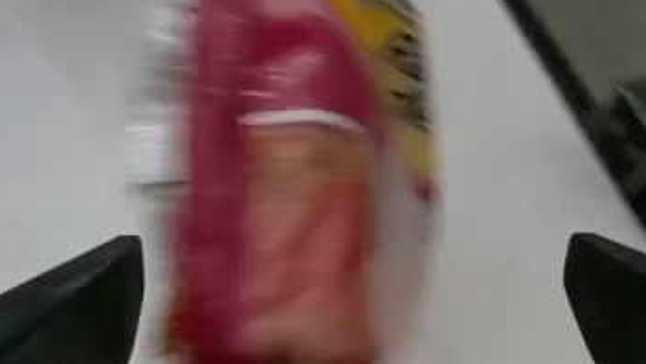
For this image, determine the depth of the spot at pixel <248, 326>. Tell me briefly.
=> Estimated at 8.1 centimeters.
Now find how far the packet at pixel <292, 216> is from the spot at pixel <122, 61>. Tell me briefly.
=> Roughly 36.4 centimeters in a straight line.
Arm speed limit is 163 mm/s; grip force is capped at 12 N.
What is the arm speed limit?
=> 163 mm/s
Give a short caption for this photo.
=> Blurry view of a packet between gripper jaws
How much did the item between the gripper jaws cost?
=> I can't tell its price from the photo.
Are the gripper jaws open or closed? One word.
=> Open
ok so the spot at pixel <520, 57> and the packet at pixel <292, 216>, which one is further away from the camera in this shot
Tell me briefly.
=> Farther: the spot at pixel <520, 57>
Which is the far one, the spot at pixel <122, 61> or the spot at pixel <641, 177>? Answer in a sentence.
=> The spot at pixel <122, 61> sits farther back.
